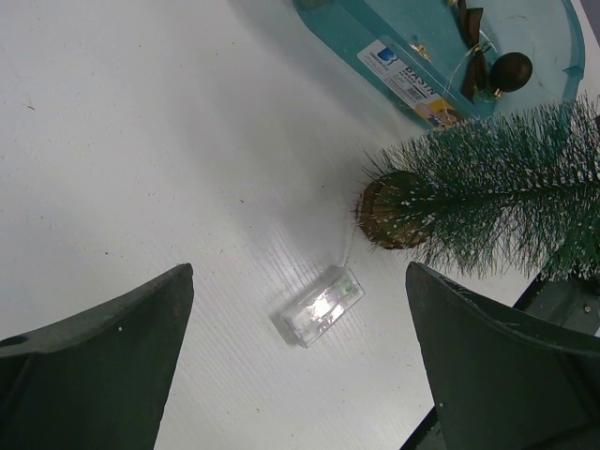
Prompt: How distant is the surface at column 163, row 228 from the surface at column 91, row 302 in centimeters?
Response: 7.3

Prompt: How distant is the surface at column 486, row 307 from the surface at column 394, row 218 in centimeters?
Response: 23.6

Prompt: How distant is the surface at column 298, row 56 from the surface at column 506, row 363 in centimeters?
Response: 34.9

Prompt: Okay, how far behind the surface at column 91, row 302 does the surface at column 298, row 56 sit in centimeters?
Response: 10.1

